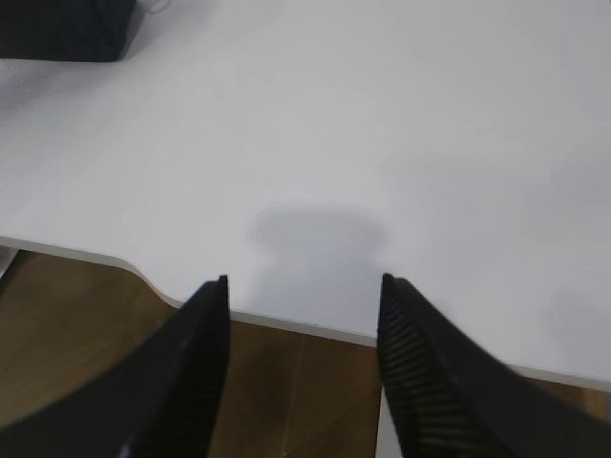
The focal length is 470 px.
distance from camera to the brown floor at (85, 314) (centimeters):
118.5
distance from camera to the bag at (66, 30) (centimeters):
45.1
distance from camera to the surface at (293, 257) (centimeters):
35.1
distance from camera to the surface at (40, 229) (centimeters):
36.2
distance from camera to the surface at (107, 333) (centimeters):
115.7
distance from camera to the surface at (6, 287) (centimeters):
122.3
depth at the surface at (69, 19) (centimeters):
44.1
